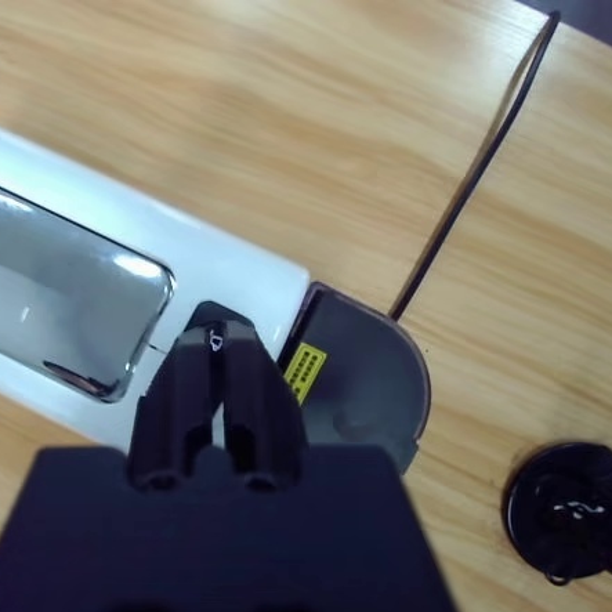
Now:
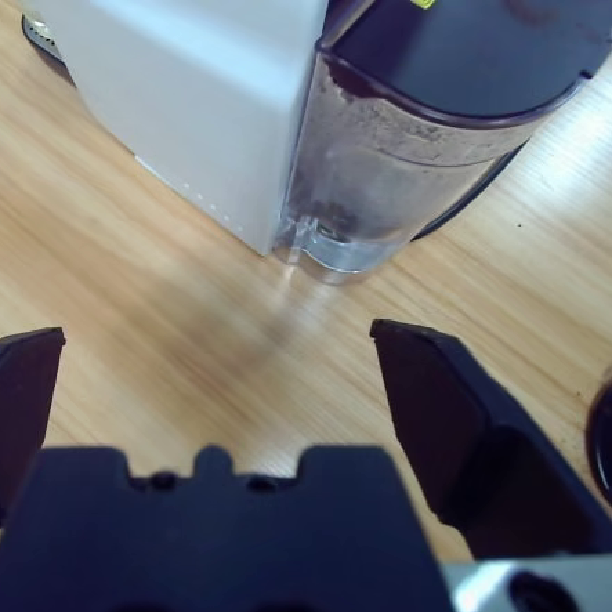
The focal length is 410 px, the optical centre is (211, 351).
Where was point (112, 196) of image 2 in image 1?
hidden
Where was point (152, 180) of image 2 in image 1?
hidden
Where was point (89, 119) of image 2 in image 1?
hidden
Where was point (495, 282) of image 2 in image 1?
hidden
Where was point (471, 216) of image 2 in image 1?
hidden
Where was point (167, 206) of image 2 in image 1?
hidden
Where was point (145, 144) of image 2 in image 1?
hidden
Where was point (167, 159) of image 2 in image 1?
hidden
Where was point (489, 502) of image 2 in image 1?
on the gripper
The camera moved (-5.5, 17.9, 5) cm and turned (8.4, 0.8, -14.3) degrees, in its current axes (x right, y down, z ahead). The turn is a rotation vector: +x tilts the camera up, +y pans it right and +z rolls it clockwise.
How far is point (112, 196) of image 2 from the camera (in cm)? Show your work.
Match in image 1: hidden, so can't triangulate
Depth ≈ 30.9 cm
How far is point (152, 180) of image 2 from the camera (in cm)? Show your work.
Match in image 1: hidden, so can't triangulate
Depth ≈ 31.0 cm
